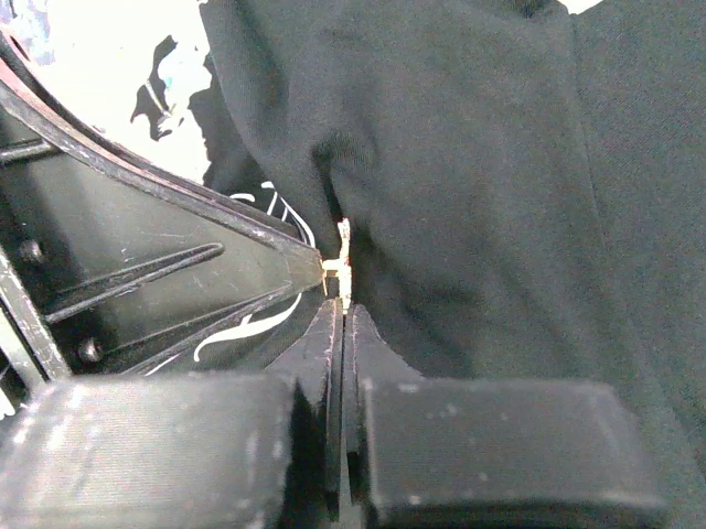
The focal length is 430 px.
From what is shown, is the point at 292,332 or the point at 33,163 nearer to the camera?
the point at 33,163

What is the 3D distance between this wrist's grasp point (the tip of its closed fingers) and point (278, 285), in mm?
26

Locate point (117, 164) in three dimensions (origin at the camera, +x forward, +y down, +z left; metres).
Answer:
(0.109, -0.025, 0.060)

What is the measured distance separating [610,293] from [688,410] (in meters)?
0.04

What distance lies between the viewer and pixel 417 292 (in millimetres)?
158

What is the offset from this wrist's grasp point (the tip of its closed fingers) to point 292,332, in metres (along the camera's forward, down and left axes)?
(0.022, 0.009, 0.022)

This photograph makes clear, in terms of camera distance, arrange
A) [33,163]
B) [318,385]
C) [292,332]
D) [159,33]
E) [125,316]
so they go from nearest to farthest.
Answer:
[318,385] → [33,163] → [125,316] → [292,332] → [159,33]

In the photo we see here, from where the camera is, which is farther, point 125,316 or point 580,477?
point 125,316

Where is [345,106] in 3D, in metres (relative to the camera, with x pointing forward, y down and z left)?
(0.165, -0.060, 0.003)

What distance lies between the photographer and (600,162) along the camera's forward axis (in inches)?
5.50

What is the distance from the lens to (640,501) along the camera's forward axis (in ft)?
0.10

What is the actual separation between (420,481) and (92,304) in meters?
0.11

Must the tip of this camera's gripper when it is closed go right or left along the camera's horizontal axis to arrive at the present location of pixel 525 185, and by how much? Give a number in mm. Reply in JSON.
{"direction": "right", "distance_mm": 61}

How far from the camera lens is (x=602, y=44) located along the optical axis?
14.0 cm

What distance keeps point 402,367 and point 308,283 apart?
0.06 m

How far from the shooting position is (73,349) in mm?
114

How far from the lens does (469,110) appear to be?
15.5 cm

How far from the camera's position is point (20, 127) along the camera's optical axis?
10.1cm

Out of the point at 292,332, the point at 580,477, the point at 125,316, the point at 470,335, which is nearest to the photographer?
the point at 580,477

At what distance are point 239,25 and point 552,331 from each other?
0.569 feet

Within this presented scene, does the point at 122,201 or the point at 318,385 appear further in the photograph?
the point at 122,201

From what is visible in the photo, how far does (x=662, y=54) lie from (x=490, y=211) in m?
0.07

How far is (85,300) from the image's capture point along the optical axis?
0.11 metres

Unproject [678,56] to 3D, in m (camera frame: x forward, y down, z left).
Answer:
(0.136, -0.066, -0.103)

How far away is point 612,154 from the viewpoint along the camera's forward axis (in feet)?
0.46

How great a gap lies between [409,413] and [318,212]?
0.13 metres

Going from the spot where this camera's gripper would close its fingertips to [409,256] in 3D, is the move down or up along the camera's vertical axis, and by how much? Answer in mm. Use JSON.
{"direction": "up", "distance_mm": 21}
